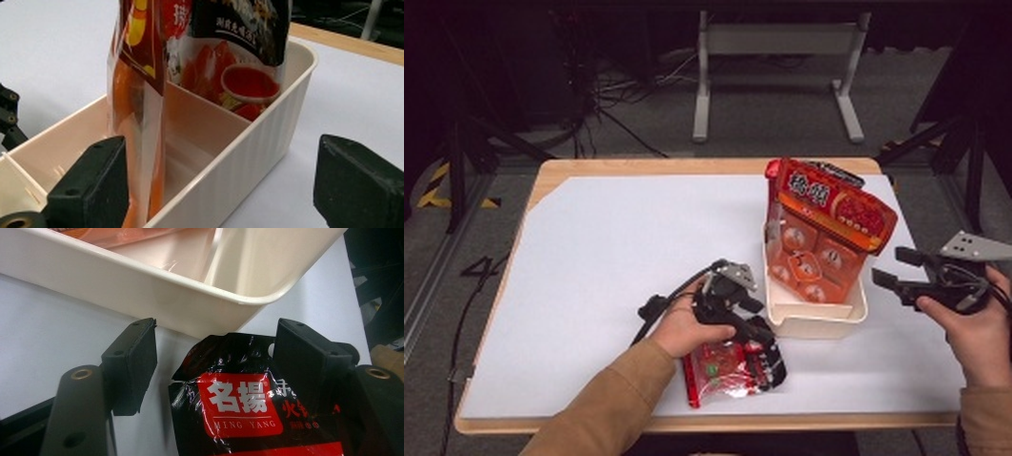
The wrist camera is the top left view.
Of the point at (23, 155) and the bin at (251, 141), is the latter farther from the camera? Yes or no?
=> no
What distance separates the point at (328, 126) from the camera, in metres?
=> 0.306 metres
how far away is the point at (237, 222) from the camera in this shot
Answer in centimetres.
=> 23.2 centimetres
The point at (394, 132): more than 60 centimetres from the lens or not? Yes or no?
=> no
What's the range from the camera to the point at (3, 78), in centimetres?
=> 39.8 centimetres
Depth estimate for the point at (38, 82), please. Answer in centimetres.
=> 38.7 centimetres
